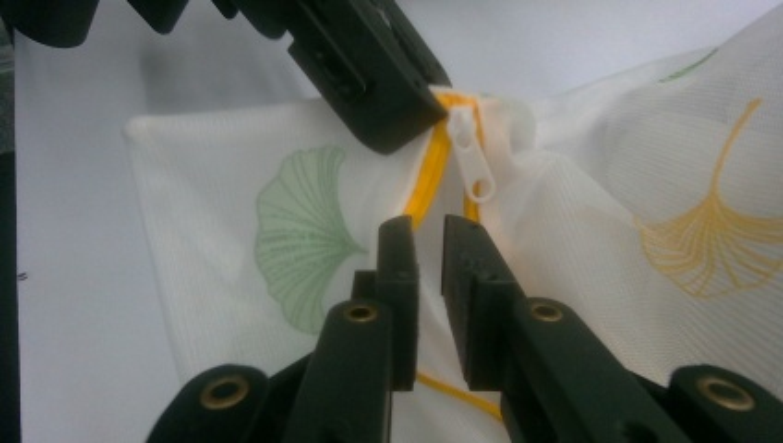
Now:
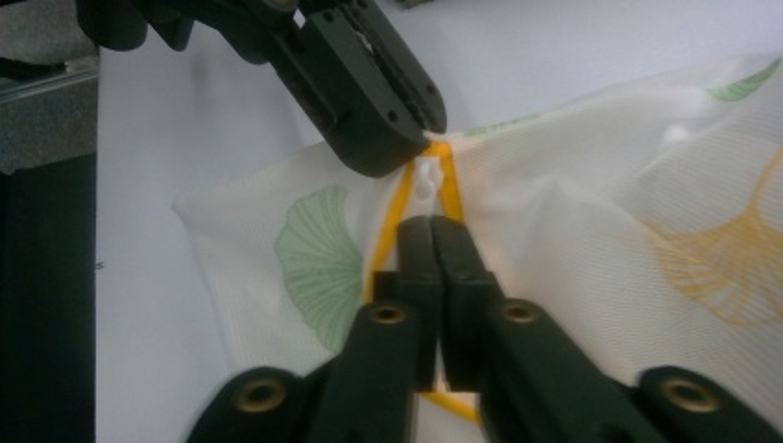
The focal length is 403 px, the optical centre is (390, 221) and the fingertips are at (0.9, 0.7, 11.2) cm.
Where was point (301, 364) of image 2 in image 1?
[267, 358]
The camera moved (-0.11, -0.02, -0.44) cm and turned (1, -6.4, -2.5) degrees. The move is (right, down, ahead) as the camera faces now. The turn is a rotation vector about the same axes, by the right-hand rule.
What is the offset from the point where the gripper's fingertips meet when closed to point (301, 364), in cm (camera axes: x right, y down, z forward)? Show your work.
In image 1: (267, 358)
Lens distortion: small
Corrected for the turn = (267, 358) rotated by (-1, 6.4, 2.5) degrees = (308, 358)
Parallax in x = 308 - 301 = 7 px, too small to triangulate
Depth ≈ 12.8 cm
Right of the camera = (x - centre x) · depth / focal length = (301 - 390) · 12.8 / 403 = -2.8 cm
Down from the camera = (y - centre y) · depth / focal length = (364 - 221) · 12.8 / 403 = 4.5 cm
Offset = (right, down, depth) - fingertips = (-2.8, 4.5, 12.8) - (0.9, 0.7, 11.2) = (-3.7, 3.8, 1.6) cm
If I closed now, would that point be between the fingertips? no
